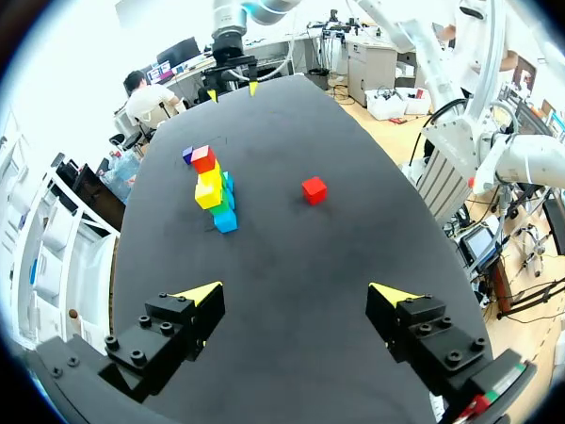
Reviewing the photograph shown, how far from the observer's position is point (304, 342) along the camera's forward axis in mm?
221

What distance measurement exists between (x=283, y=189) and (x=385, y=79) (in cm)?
207.4

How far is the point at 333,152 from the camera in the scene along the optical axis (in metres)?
0.403

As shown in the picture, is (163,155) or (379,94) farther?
(379,94)

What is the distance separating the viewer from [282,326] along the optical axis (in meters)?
0.239

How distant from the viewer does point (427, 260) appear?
240mm

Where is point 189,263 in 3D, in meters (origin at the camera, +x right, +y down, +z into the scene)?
(-0.167, 0.091, 0.320)

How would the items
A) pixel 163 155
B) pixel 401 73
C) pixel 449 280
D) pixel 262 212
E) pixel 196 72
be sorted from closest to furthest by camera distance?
1. pixel 449 280
2. pixel 262 212
3. pixel 163 155
4. pixel 401 73
5. pixel 196 72

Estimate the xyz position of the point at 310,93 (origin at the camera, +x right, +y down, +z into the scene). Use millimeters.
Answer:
(89, -404, 587)

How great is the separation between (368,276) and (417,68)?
2.485 meters

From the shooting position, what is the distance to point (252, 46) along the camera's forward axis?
1786 millimetres

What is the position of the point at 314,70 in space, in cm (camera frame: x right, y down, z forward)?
(38.2, -186.2, 209.5)

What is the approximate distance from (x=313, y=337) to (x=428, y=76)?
2.426 ft

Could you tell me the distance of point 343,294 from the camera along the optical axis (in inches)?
9.75

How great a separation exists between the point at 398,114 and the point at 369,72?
54.0 centimetres

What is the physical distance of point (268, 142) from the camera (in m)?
0.460

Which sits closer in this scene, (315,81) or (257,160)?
(257,160)

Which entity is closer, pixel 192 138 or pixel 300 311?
pixel 300 311

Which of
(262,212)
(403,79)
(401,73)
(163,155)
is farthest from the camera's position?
(403,79)

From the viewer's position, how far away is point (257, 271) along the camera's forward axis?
0.955 ft

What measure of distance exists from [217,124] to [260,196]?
0.365 m

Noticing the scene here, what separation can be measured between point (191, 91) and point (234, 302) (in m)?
2.925

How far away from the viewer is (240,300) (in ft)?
0.888
